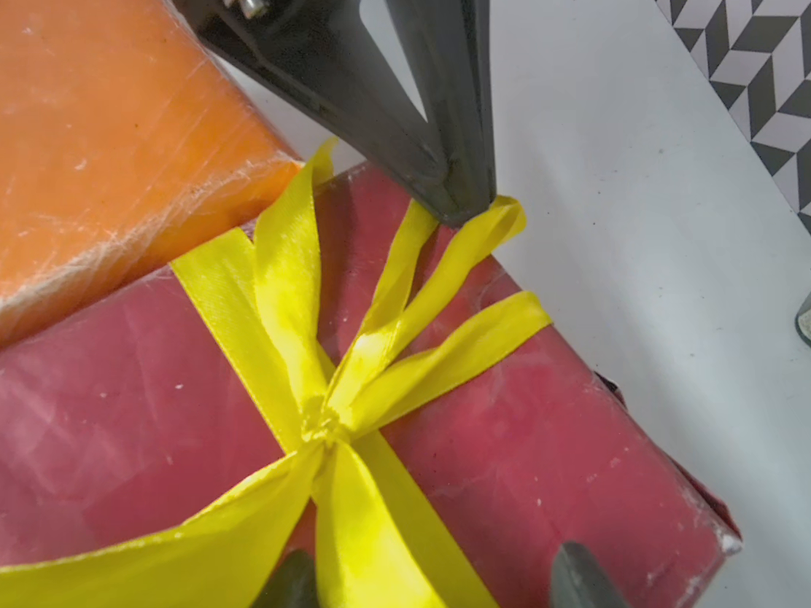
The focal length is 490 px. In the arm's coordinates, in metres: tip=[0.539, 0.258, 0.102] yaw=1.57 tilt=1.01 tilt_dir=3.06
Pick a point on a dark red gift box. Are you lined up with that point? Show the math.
Dark red gift box: at (500, 450)
Where the gripper would land if lowered vertically: (387, 572)
Gap right in the image ≈ 0.026 m
Gap up in the image ≈ 0.023 m
Image right, in the arm's axes = (cos(yaw), sin(yaw)) = (cos(1.57), sin(1.57)) = (0.001, 1.000)
Image up, in the arm's axes = (-sin(yaw), cos(yaw)) = (-1.000, 0.001)
Move = gap right × image right + gap up × image up = 0.026 × (0.001, 1.000) + 0.023 × (-1.000, 0.001) = (-0.023, 0.026) m
Target = tip + move = (0.539, 0.258) + (-0.023, 0.026) = (0.516, 0.284) m
Length of the move = √((-0.023)² + 0.026²) = 0.035 m
Lined up (within 0.02 m)? 0.035 ≥ 0.02, so no
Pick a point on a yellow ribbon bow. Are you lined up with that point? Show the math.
Yellow ribbon bow: at (325, 428)
Where the gripper would land if lowered vertically: (387, 572)
Gap right in the image ≈ -0.014 m
Gap up in the image ≈ 0.025 m
Image right, in the arm's axes = (cos(yaw), sin(yaw)) = (cos(1.57), sin(1.57)) = (0.001, 1.000)
Image up, in the arm's axes = (-sin(yaw), cos(yaw)) = (-1.000, 0.001)
Move = gap right × image right + gap up × image up = -0.014 × (0.001, 1.000) + 0.025 × (-1.000, 0.001) = (-0.025, -0.014) m
Target = tip + move = (0.539, 0.258) + (-0.025, -0.014) = (0.514, 0.244) m
Length of the move = √((-0.025)² + (-0.014)²) = 0.029 m
Lined up (within 0.02 m)? 0.029 ≥ 0.02, so no
